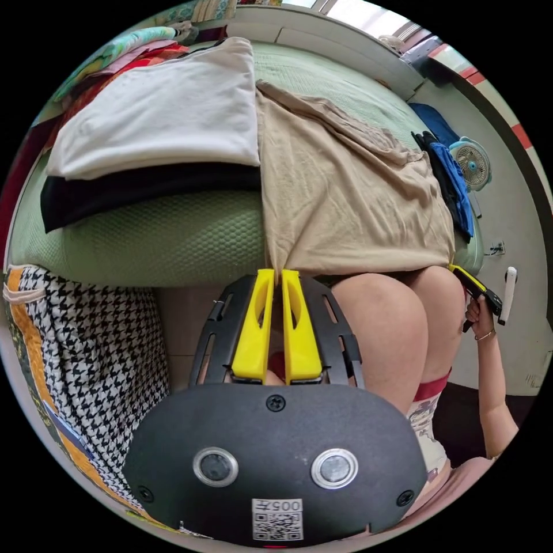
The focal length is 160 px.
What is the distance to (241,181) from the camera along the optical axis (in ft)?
0.52

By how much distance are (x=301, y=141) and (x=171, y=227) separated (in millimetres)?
213

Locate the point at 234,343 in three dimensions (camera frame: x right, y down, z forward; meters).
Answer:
(-0.022, 0.030, 0.072)

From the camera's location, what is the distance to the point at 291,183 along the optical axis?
0.19 metres

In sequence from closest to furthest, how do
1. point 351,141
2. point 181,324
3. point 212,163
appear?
point 212,163 < point 351,141 < point 181,324

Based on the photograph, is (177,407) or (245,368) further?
(245,368)

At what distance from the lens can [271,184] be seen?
0.18m

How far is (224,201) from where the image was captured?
169 mm

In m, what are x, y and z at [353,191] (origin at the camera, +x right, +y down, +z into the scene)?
(0.113, -0.136, 0.213)

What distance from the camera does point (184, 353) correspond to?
21.98 inches

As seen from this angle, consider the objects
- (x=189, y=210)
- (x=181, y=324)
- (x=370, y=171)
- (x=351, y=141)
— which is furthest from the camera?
(x=181, y=324)

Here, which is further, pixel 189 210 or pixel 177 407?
pixel 189 210

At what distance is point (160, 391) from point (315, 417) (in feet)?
2.10

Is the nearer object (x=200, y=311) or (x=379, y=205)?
(x=379, y=205)

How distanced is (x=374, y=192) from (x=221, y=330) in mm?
302

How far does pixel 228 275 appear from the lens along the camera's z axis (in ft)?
0.67

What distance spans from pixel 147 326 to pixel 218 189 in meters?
0.47

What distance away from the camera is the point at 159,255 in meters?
0.17

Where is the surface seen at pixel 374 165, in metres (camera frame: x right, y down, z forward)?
(0.181, -0.222, 0.234)

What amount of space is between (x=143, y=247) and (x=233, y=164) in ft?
0.47

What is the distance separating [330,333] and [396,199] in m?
0.30

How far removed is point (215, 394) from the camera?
4.7 cm

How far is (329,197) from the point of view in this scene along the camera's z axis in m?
0.21
